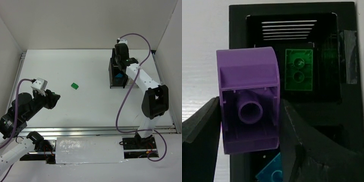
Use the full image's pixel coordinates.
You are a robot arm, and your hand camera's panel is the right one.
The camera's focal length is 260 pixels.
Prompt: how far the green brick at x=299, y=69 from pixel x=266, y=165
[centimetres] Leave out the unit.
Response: 11.1

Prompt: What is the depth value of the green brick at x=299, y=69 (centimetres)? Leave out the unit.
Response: 29.6

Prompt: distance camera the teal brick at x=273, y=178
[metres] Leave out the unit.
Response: 0.247

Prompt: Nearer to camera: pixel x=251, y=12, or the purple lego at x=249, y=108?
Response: purple lego at x=249, y=108

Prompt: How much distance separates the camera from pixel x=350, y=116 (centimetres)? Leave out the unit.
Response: 21.0

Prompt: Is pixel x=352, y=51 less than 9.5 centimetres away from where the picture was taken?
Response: No.

